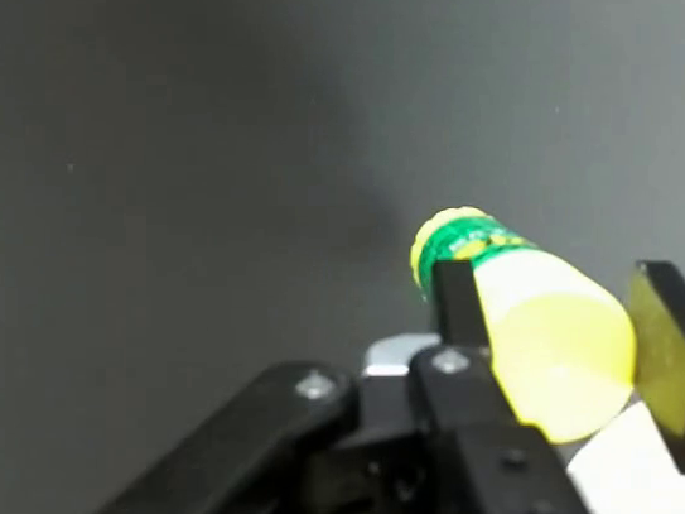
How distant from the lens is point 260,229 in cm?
33.4

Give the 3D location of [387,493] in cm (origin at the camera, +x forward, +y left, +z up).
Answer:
(12.1, -0.6, -3.1)

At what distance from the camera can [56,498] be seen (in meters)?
0.36

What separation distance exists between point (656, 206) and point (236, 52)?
16.0 cm

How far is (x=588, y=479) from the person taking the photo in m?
0.34

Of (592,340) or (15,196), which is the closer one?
(592,340)

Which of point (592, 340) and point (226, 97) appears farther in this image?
point (226, 97)

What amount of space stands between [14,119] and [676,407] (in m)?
0.26

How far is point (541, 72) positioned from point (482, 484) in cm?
24.8

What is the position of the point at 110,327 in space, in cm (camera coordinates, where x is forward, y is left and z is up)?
(34.4, 8.4, -2.6)

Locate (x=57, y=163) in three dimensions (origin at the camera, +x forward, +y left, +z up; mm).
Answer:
(328, 99, 33)

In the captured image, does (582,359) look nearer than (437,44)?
Yes

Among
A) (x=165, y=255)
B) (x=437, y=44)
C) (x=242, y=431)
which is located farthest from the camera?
(x=165, y=255)

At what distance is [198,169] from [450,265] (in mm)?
183

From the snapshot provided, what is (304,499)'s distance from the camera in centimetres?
11.6

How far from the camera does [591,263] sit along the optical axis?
33.7 cm

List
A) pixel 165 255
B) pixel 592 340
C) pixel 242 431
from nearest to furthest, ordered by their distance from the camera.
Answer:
pixel 242 431
pixel 592 340
pixel 165 255

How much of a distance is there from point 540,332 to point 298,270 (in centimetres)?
18.3

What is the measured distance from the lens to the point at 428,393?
0.12 m

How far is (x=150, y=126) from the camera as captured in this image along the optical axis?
324 mm

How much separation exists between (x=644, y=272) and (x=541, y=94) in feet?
0.56

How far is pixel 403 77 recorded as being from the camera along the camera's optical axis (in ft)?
1.05

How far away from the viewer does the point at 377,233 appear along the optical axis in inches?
13.15
